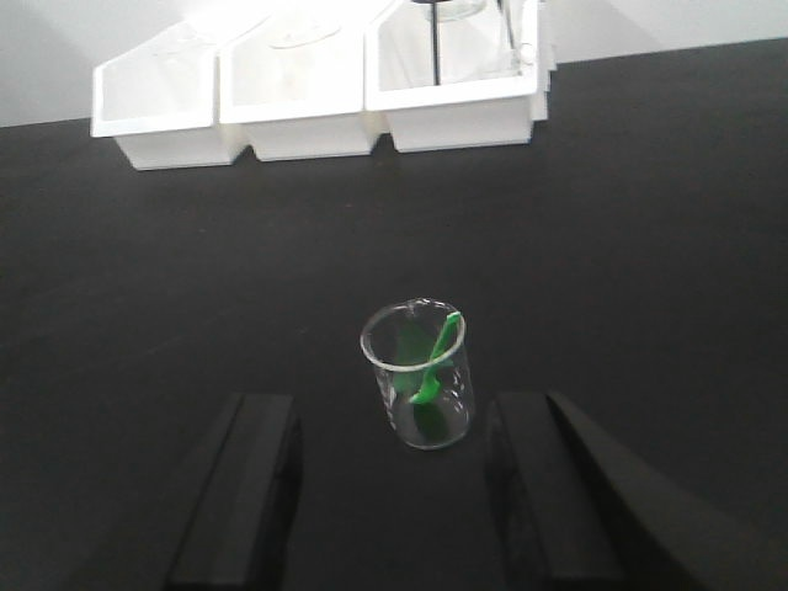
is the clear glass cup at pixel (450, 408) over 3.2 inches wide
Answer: no
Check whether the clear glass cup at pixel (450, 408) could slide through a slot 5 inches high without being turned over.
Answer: yes
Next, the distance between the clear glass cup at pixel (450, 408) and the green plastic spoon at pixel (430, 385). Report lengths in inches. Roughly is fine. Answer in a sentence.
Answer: They're about 1 inch apart.
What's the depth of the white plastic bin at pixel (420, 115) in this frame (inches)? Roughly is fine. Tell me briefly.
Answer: 22 inches, roughly.
